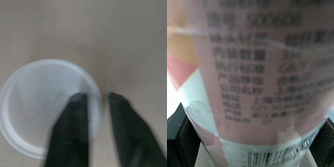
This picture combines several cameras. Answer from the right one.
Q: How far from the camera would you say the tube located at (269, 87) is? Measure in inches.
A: 1.7 inches
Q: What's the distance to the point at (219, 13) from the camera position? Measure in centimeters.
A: 3.5 centimeters
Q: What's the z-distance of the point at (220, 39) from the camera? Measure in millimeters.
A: 38 millimeters
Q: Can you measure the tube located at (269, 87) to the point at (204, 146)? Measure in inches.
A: 1.9 inches
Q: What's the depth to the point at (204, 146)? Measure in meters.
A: 0.066 meters
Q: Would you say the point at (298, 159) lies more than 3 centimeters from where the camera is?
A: yep
